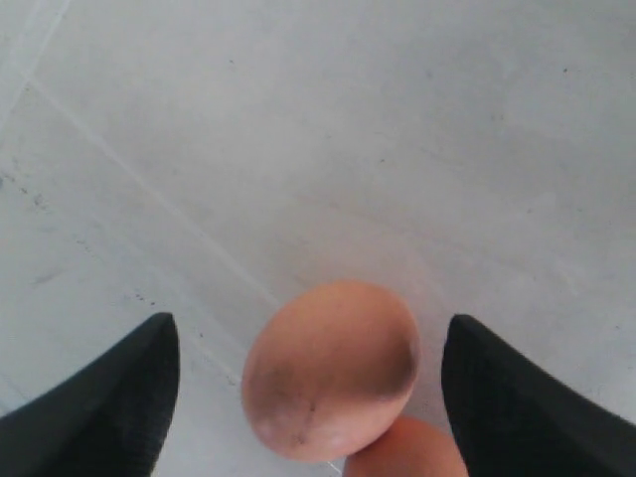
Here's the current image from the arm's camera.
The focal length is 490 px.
The brown egg at (x=329, y=370) appears at a camera distance of 4.7 inches.
By my estimate, point (x=225, y=42) is 6.0 inches from the camera.
From the viewpoint of this photo, point (x=528, y=294) is 5.7 inches away.
From the brown egg at (x=329, y=370) to point (x=124, y=297) it is 4.1 inches.
The estimated depth of point (x=124, y=297) from the camera is 7.5 inches.
From the camera's viewpoint, the farther of point (x=236, y=267) and point (x=586, y=222) is point (x=236, y=267).
In this image, the depth of point (x=117, y=145) is roughly 6.8 inches.
In camera coordinates, point (x=409, y=245) has a depth of 6.0 inches.
